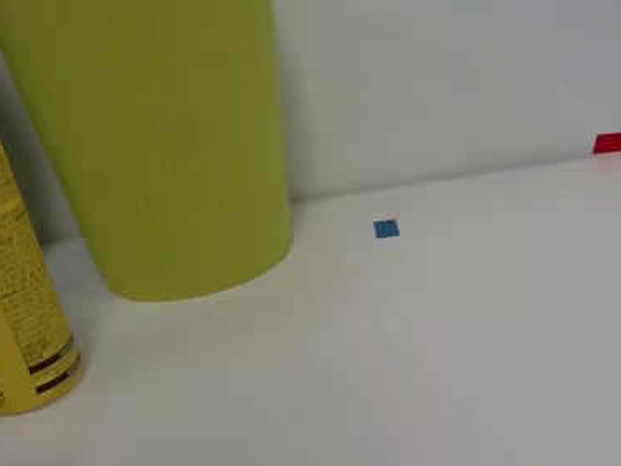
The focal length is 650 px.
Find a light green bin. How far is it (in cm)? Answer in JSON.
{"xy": [156, 109], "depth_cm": 40.0}
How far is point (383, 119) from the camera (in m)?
0.594
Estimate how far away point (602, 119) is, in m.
0.606
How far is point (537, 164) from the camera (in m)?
0.618
